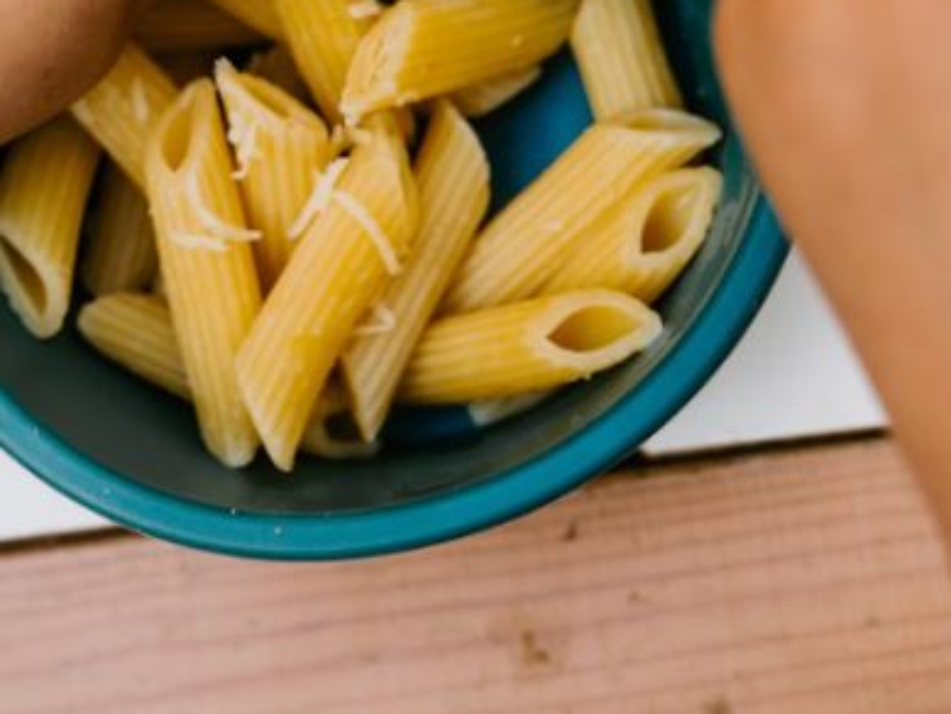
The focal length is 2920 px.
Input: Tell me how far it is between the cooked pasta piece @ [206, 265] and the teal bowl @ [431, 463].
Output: It comes to 39 mm.
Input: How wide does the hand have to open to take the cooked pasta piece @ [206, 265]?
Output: Somewhere near 12 mm.
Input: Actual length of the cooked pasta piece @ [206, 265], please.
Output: It's about 49 mm long.
